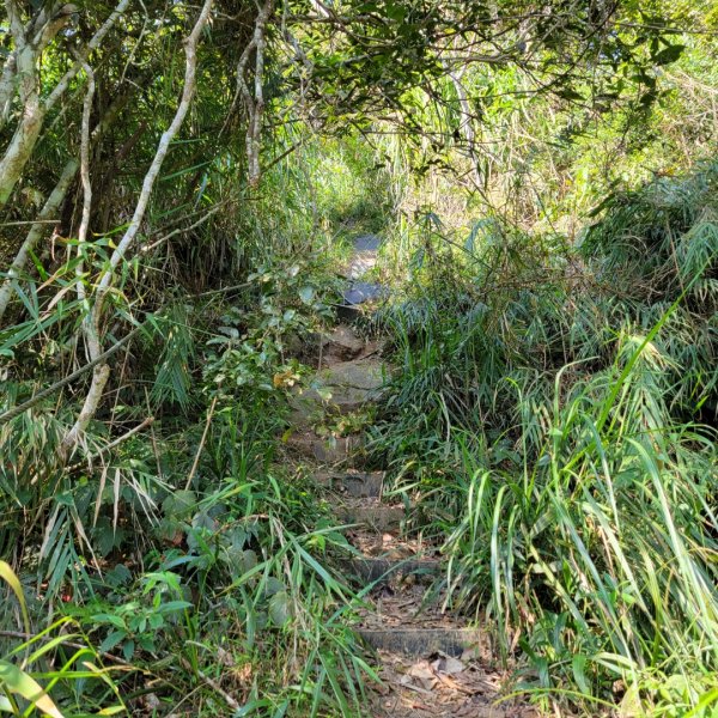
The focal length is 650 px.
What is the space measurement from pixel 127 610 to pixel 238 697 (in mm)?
458

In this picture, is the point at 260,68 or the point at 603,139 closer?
the point at 260,68

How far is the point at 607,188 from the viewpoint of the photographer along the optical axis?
13.8ft

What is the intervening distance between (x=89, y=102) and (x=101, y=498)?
57.0 inches

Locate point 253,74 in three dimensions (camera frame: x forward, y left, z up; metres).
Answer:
(3.20, 0.52, 1.39)

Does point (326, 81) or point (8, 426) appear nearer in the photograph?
point (8, 426)

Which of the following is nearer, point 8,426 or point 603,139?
point 8,426

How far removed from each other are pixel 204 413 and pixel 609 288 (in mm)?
2326

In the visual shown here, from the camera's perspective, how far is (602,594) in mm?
2109

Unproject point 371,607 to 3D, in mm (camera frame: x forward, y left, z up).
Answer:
(2518, -48, -957)

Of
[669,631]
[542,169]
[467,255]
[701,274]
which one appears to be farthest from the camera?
[542,169]

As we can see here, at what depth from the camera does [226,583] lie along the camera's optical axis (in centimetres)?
242

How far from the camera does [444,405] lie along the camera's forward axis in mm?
3738

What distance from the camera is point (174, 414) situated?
11.2 feet

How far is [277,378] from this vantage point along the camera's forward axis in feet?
10.3

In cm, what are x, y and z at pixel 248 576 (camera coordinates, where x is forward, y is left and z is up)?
(221, 37, -73)

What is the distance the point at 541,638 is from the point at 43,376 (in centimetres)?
216

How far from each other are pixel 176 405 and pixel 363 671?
1.73 m

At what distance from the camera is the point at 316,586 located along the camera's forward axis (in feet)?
7.73

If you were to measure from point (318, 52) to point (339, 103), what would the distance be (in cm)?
30

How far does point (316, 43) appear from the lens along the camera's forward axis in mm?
3062

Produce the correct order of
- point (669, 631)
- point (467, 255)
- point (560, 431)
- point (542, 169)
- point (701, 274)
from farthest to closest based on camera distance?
point (542, 169) → point (467, 255) → point (701, 274) → point (560, 431) → point (669, 631)

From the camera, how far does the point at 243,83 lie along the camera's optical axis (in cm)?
275
